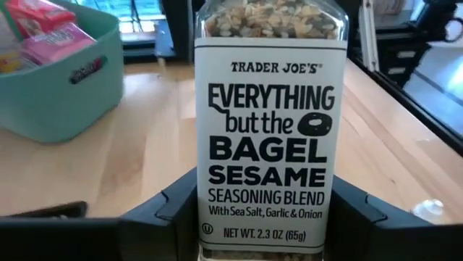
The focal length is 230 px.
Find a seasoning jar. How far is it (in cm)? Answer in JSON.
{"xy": [270, 43], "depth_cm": 6.3}
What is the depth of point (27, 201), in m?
0.256
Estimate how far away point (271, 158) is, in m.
0.070
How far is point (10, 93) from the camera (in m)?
0.238
